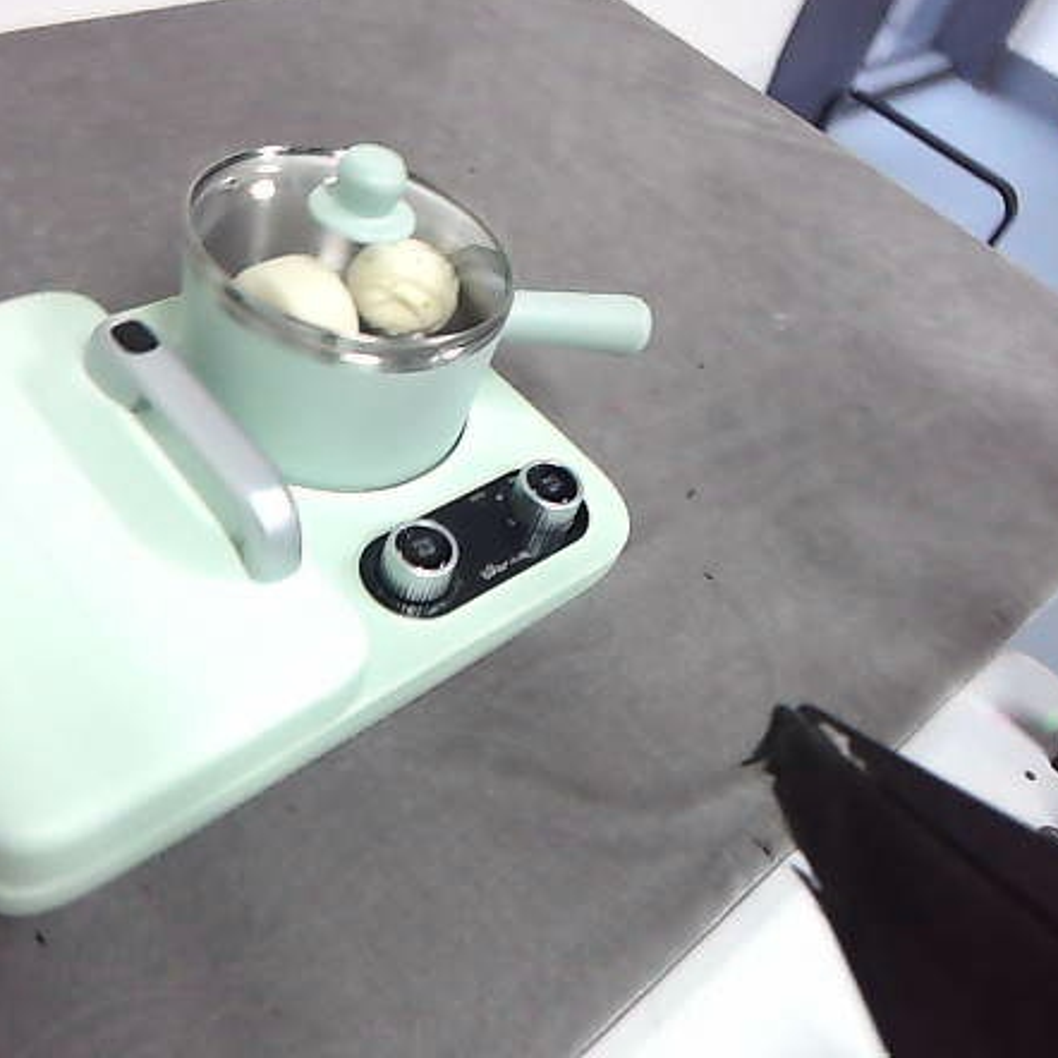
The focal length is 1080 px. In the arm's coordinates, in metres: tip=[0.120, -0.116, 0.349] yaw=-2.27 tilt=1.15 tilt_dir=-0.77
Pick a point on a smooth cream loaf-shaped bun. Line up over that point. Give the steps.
Smooth cream loaf-shaped bun: pixel (403, 286)
Going straight down, the gripper lands: below the image
Gap right in the image ≈ 0.042 m
Gap up in the image ≈ 0.363 m
Image right, in the arm's axes = (cos(yaw), sin(yaw)) = (cos(-2.27), sin(-2.27)) = (-0.644, -0.765)
Image up, in the arm's axes = (-sin(yaw), cos(yaw)) = (0.765, -0.644)
Move = gap right × image right + gap up × image up = 0.042 × (-0.644, -0.765) + 0.363 × (0.765, -0.644) = (0.251, -0.266) m
Target = tip + move = (0.120, -0.116) + (0.251, -0.266) = (0.371, -0.382) m
Length of the move = √(0.251² + (-0.266)²) = 0.366 m
Lined up before moving (within 0.02 m)? 0.366 ≥ 0.02, so no
